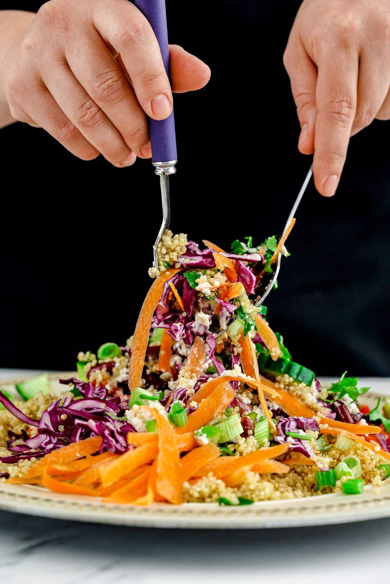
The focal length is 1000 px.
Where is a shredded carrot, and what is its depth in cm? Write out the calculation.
Pixel: (146, 327)
Endpoints: (130, 389), (163, 271)
Span in the image = sqrt((163 - 130)^2 + (389 - 271)^2) = 123 px
Real span ≈ 6.9 cm
Depth = focal length * real span / span in the image = 1000 * 6.9 / 123 = 56.1 cm
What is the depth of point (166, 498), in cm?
46.2
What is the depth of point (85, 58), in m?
0.532
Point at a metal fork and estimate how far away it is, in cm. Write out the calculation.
Pixel: (284, 231)
Endpoints: (259, 305), (312, 164)
Span in the image = sqrt((312 - 259)^2 + (305 - 164)^2) = 151 px
Real span ≈ 8.8 cm
Depth = focal length * real span / span in the image = 1000 * 8.8 / 151 = 58.3 cm
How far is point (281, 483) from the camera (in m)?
0.501
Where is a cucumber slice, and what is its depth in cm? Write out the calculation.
Pixel: (285, 368)
Endpoints: (257, 359), (313, 378)
Span in the image = sqrt((313 - 257)^2 + (378 - 359)^2) = 59 px
Real span ≈ 3.4 cm
Depth = focal length * real span / span in the image = 1000 * 3.4 / 59 = 57.6 cm
